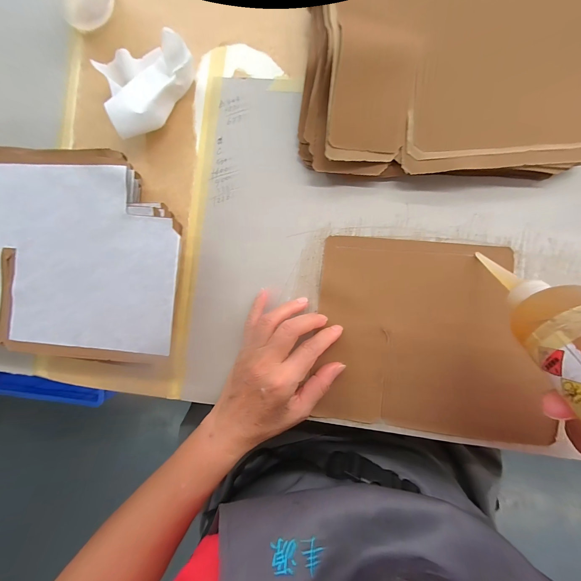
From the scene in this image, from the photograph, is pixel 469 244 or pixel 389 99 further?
pixel 469 244

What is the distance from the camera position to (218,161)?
11.21 inches

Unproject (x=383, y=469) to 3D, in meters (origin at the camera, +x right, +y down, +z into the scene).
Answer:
(0.099, 0.192, 0.278)

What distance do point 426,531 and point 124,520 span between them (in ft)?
0.83

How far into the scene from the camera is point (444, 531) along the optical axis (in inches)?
7.85

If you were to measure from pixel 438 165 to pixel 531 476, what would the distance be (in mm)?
1242

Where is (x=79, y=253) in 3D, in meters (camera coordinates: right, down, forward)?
(-0.202, -0.035, 0.248)

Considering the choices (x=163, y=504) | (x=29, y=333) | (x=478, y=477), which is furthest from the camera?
(x=478, y=477)

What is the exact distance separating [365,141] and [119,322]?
295mm

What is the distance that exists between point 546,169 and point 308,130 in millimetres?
229

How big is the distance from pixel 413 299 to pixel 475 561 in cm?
20.1

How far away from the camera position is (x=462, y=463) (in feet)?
1.13

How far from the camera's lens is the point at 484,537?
0.649 feet

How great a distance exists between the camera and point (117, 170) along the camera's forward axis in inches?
9.53

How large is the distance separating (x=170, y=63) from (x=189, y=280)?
228 millimetres

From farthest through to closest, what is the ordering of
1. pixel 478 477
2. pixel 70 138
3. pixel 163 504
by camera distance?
pixel 478 477 > pixel 70 138 > pixel 163 504

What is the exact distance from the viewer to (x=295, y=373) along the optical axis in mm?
226

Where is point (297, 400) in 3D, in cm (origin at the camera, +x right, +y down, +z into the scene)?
(0.7, 10.5, 24.9)

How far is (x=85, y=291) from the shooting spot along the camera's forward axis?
0.822 feet

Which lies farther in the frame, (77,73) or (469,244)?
(77,73)

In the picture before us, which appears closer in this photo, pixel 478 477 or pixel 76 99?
pixel 76 99

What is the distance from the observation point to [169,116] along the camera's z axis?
287 mm

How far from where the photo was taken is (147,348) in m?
0.25
